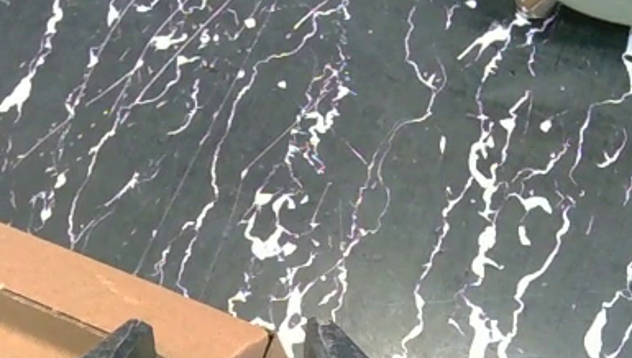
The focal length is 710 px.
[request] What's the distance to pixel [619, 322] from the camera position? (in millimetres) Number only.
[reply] 380
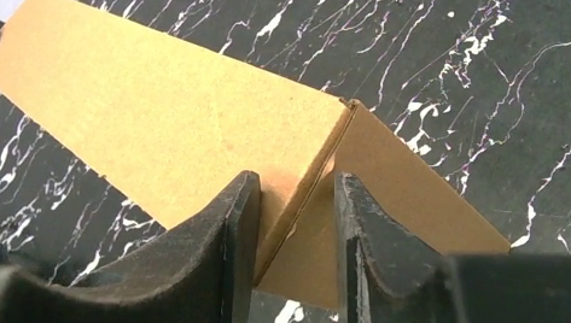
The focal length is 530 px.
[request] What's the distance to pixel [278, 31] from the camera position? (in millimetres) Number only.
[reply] 456
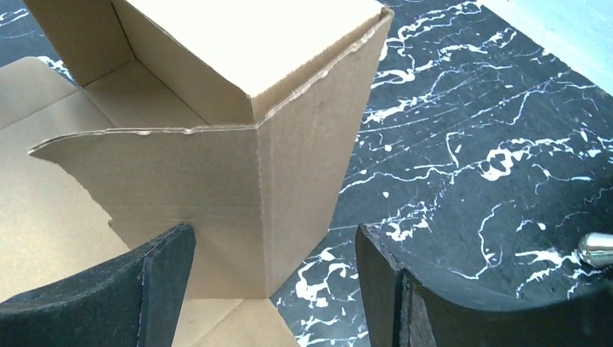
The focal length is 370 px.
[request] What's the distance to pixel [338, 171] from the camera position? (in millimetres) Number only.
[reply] 189
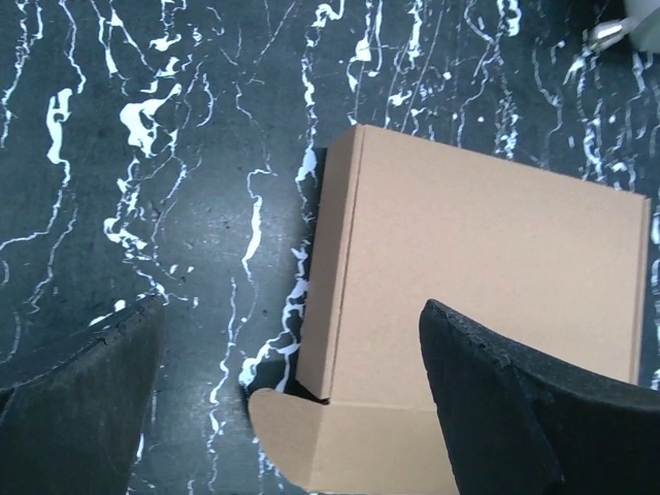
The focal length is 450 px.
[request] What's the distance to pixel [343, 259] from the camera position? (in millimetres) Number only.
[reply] 288
